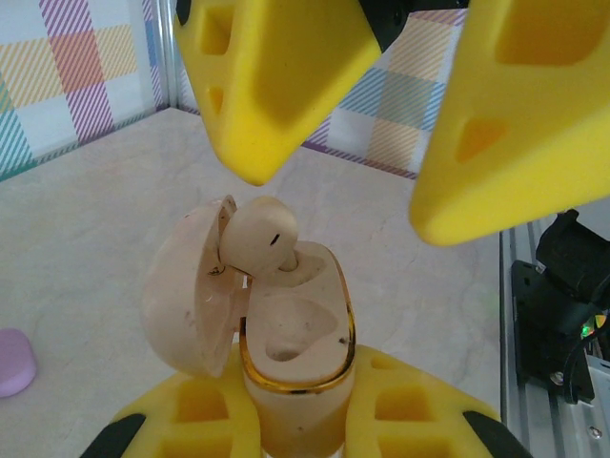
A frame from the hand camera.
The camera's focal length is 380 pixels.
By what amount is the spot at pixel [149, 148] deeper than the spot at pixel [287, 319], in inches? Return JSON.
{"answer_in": 23.7}
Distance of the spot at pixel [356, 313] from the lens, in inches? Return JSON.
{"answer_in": 16.9}
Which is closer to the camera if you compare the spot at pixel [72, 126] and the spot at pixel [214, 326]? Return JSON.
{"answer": "spot at pixel [214, 326]"}
